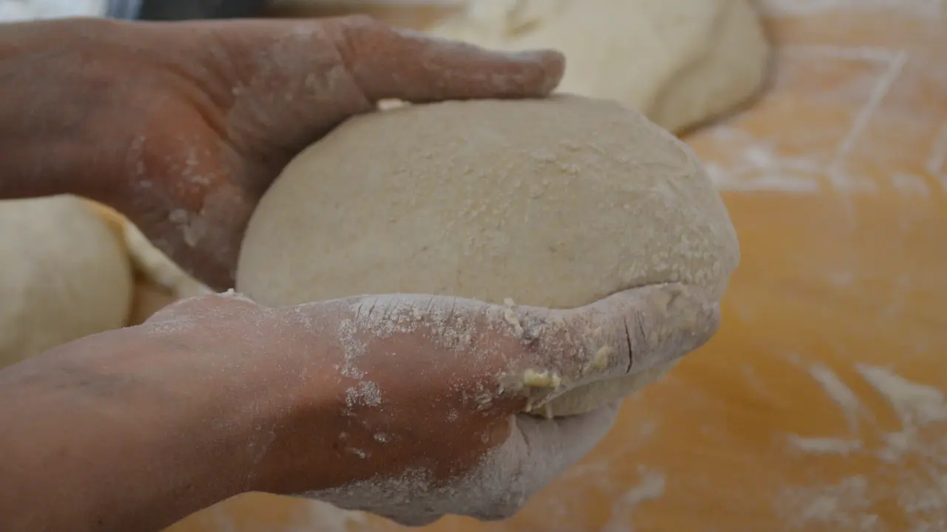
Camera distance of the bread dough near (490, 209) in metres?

About 0.327 m.

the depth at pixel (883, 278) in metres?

Somewhere near 0.475 m.

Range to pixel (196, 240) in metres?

Roughly 0.395 m from the viewpoint.

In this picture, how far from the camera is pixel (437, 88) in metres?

Estimated at 0.377 m.

